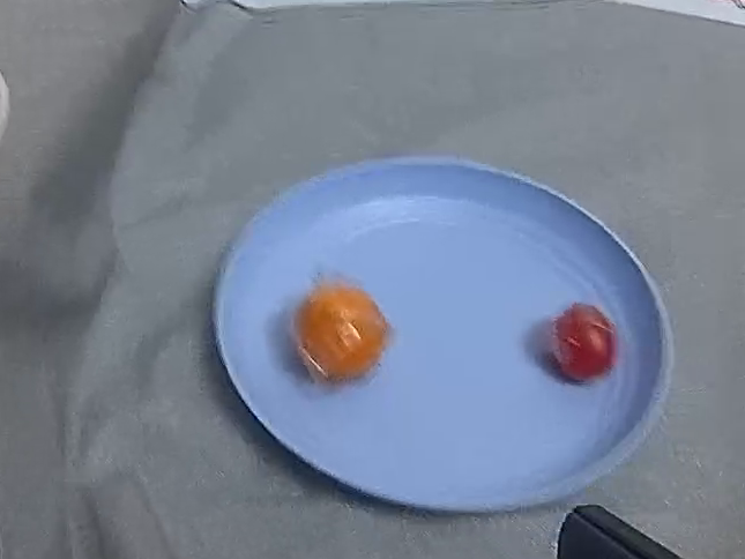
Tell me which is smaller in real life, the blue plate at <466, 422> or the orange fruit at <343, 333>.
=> The orange fruit.
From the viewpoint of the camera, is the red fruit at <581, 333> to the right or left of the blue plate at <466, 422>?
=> Right.
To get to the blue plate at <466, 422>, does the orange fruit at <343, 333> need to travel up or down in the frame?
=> Down.
